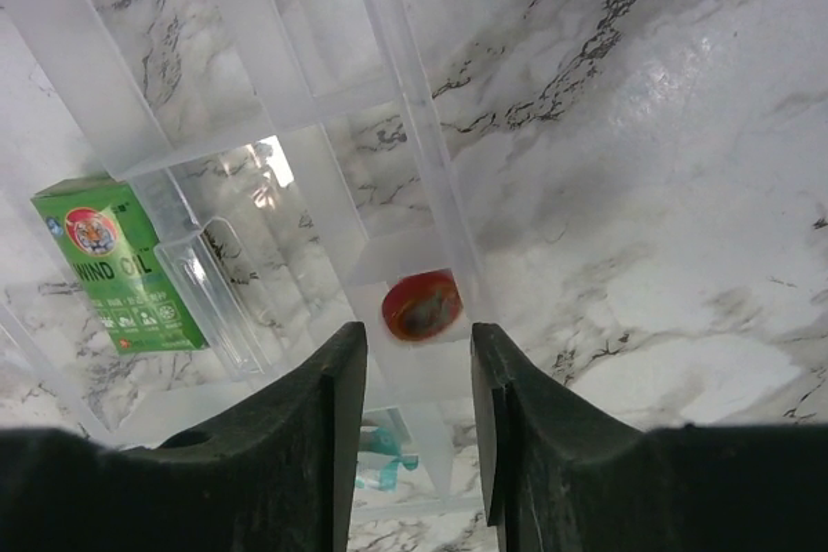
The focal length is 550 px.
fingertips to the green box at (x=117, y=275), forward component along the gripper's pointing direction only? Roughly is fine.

Roughly 2 cm

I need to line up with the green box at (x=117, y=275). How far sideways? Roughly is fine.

Left: 9 cm

